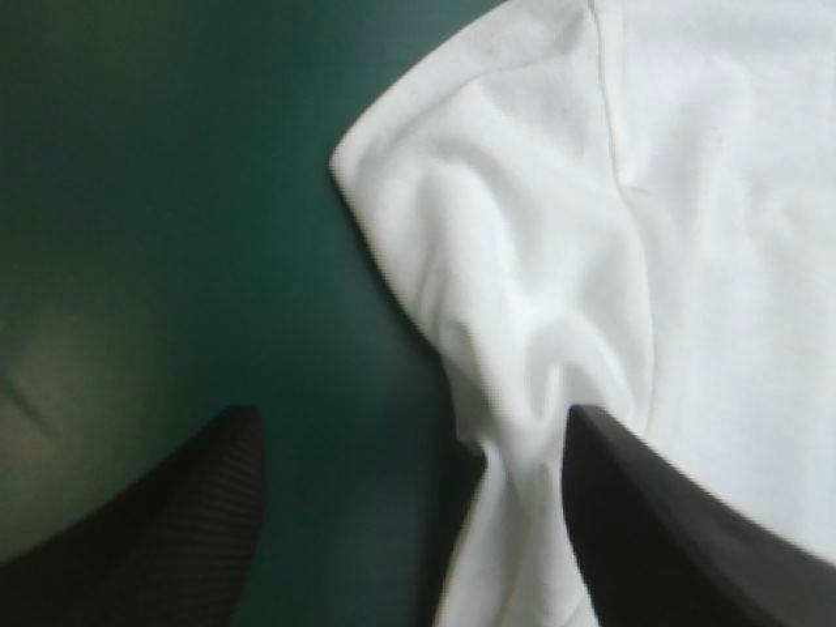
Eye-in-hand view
The correct sideways move for the gripper to line up with the sleeve near (477, 179) is to the right.
best vertical move in the frame to get closer to the sleeve near (477, 179): up
The sideways direction that takes the gripper toward the T-shirt near (591, 192) is right.
